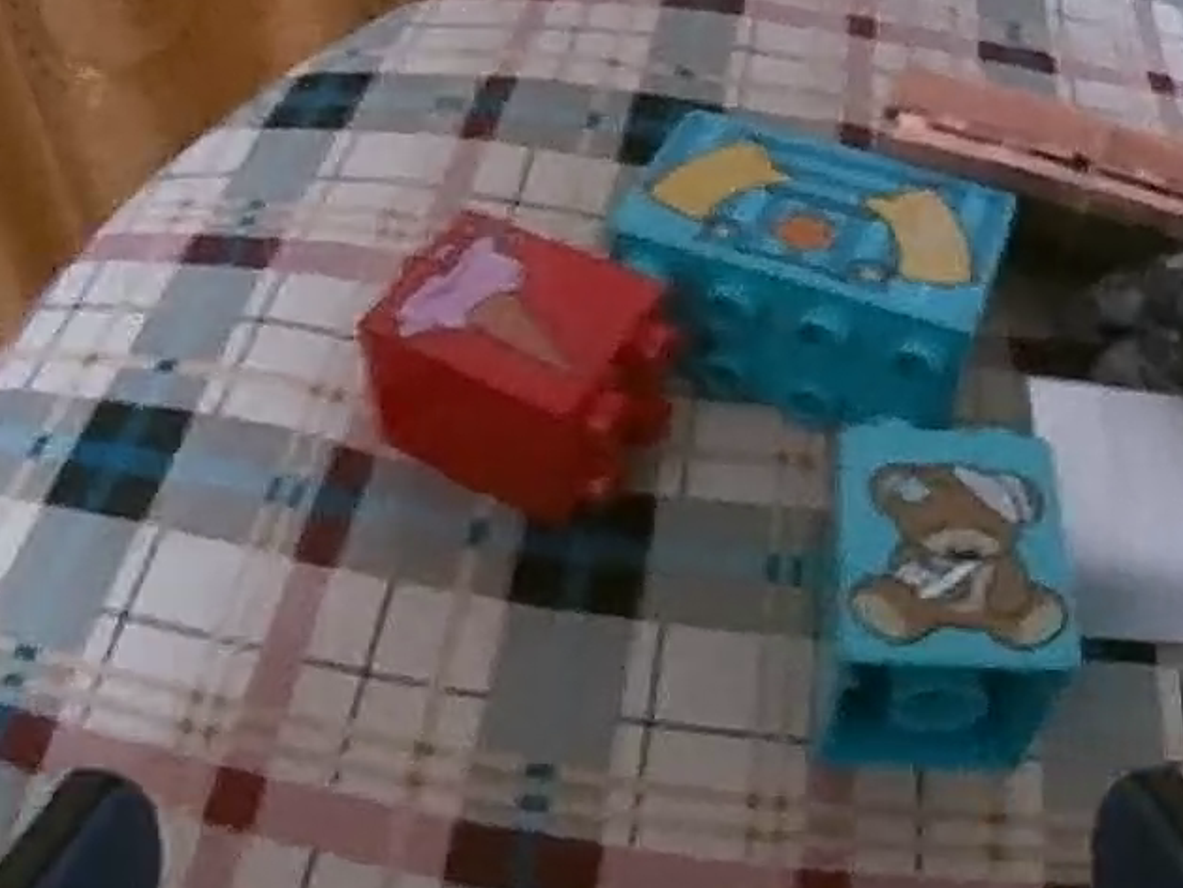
how long the teal block at 952,642 in real life
Give it in cm.
4.9
Tell me how far into the scene the teal block at 952,642 sits, measured from the camera. Give it in cm.
13.6
